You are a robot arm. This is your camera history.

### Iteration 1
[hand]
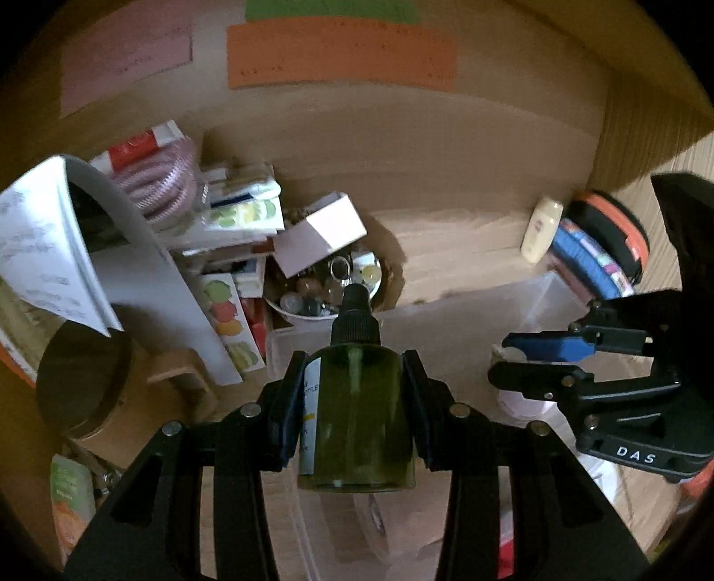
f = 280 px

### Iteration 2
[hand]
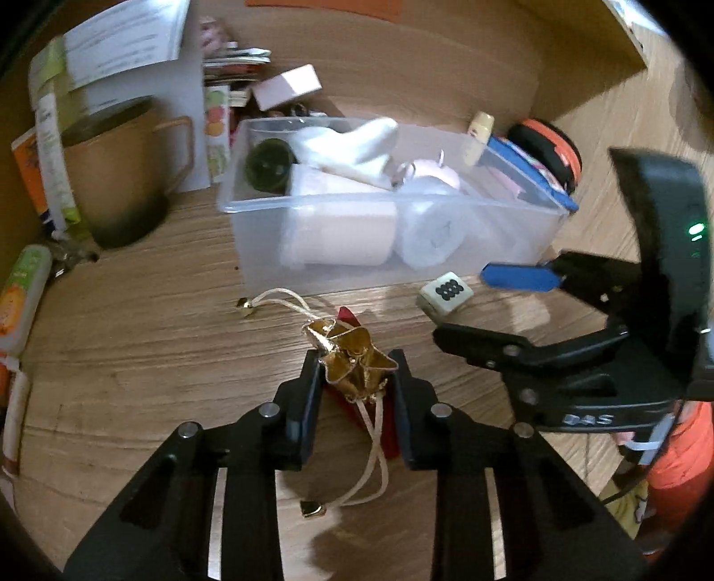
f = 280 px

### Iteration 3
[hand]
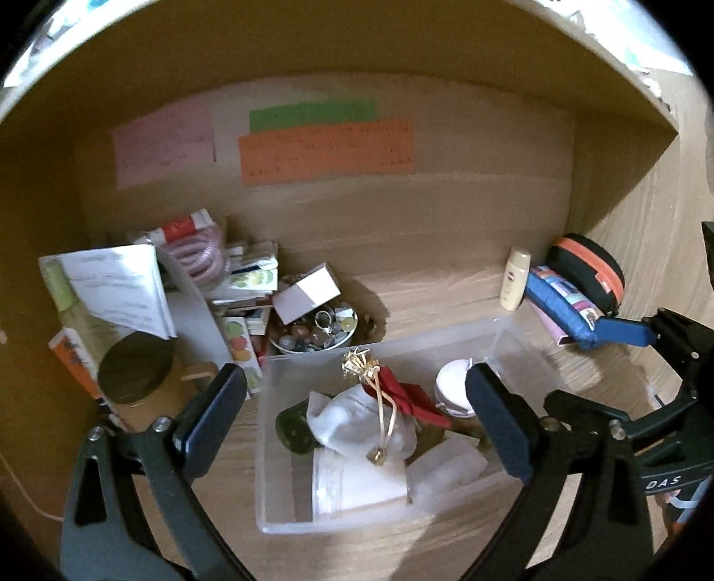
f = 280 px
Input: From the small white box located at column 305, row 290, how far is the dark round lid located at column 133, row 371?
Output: 19 cm.
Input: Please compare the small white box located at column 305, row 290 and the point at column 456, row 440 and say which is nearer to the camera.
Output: The point at column 456, row 440.
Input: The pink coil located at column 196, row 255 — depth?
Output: 23 cm.
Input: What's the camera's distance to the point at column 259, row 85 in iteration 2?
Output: 22 cm.
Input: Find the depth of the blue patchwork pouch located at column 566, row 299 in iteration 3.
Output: 31 cm.
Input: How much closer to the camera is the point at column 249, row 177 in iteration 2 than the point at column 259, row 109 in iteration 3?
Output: 7 cm.
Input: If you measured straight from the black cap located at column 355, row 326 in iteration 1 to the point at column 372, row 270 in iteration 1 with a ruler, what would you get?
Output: 13 cm.
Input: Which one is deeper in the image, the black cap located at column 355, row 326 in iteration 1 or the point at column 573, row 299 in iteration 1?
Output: The point at column 573, row 299 in iteration 1.
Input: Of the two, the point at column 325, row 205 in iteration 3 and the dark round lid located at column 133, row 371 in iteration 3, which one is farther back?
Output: The point at column 325, row 205 in iteration 3.
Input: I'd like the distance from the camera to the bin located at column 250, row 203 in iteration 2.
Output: 11 cm.
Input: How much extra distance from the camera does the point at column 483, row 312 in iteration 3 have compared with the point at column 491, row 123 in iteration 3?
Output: 12 cm.
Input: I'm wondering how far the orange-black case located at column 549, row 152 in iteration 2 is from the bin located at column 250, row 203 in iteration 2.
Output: 45 cm.
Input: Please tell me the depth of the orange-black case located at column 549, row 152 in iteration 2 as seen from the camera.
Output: 32 cm.
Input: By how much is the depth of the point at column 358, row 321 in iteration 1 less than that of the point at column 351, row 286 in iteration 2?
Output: 7 cm.
